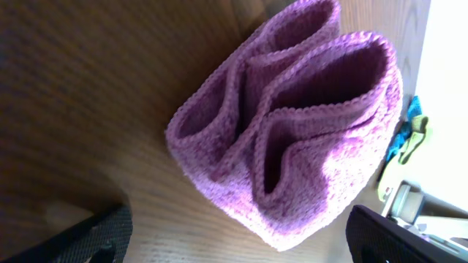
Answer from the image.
Estimate the left/right move needed to align the gripper with the lilac cloth seen at (x=280, y=131). Use centimeters. 1.8 to the right
Report the distance the lilac cloth seen at (x=280, y=131) lies ahead of the fingertips along the gripper's heading. Use centimeters. Leave out the unit. 1.1
